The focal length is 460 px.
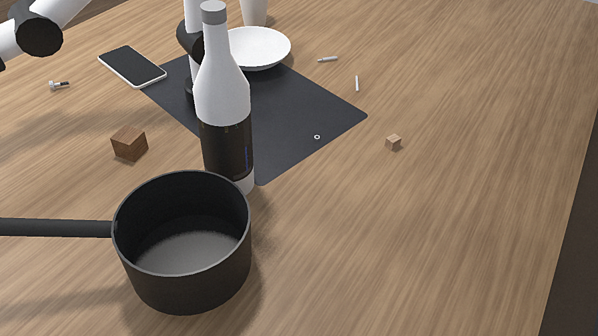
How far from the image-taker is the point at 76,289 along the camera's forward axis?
605 mm

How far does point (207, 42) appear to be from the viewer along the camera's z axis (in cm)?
55.9

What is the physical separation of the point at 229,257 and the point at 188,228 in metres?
0.16

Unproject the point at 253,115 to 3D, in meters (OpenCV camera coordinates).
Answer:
(-0.087, -0.100, 0.876)

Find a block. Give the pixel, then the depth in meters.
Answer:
(392, 142), 0.806 meters

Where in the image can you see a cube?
[129, 143]

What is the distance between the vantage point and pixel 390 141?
2.654 feet

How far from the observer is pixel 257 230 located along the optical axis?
68.4cm

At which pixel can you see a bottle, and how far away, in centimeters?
(223, 103), 59.3 centimeters

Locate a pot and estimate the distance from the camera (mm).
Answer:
[170, 239], 662 mm

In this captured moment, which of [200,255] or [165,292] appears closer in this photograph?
[165,292]

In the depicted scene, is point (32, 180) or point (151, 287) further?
point (32, 180)

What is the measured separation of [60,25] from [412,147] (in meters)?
0.61

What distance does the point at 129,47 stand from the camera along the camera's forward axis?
1.02 m

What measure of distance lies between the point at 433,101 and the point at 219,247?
1.747ft

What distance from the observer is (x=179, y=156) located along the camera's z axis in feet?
2.59

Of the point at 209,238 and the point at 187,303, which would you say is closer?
the point at 187,303

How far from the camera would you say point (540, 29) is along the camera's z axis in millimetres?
1166

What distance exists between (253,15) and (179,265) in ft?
2.20

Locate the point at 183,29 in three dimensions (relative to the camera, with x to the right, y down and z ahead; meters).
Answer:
(-0.203, -0.245, 0.813)

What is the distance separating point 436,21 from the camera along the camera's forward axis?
3.862 feet
